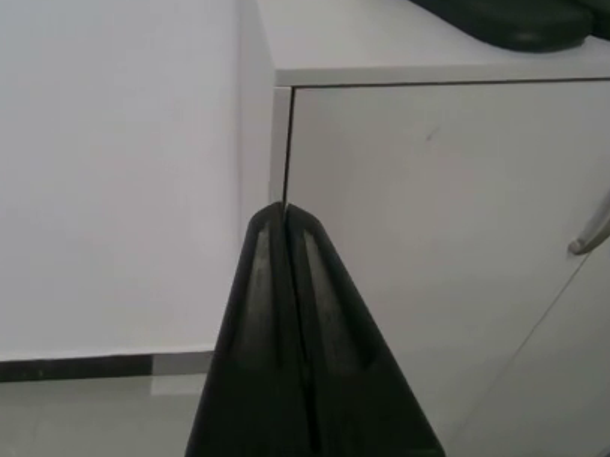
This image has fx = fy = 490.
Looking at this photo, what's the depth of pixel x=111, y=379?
I'd estimate 83.0 centimetres.
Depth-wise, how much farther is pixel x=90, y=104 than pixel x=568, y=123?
I'd say 20.7 centimetres.
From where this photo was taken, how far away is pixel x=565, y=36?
27.8 centimetres.
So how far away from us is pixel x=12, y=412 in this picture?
Close to 76.5 centimetres.
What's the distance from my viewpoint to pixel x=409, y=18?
Roughly 29.6 centimetres from the viewpoint.
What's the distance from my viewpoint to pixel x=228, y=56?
50.1 centimetres or so.
